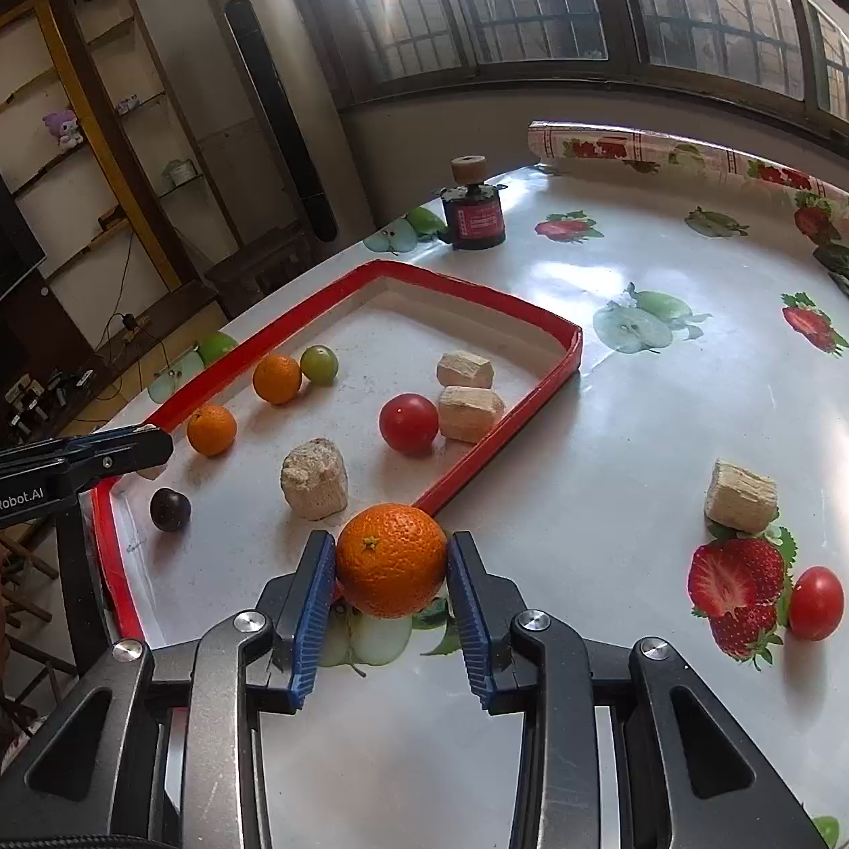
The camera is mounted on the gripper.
A gripper closing on the small red tomato at (408, 417) needs an opening of about 3.1 centimetres.
A gripper closing on the large beige chunk at (314, 471) needs an opening of about 3.3 centimetres.
